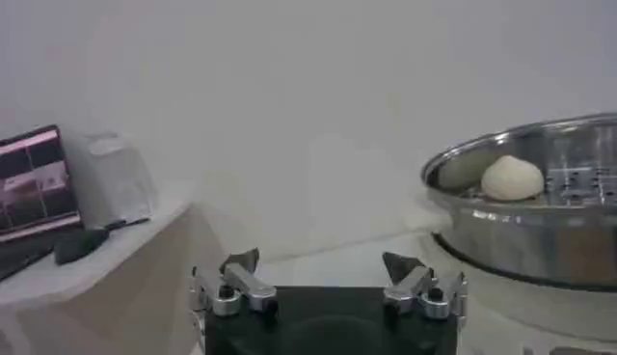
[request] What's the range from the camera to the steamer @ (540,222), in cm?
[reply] 25.0 cm.
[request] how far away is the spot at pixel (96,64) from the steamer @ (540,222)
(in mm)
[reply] 862 mm.
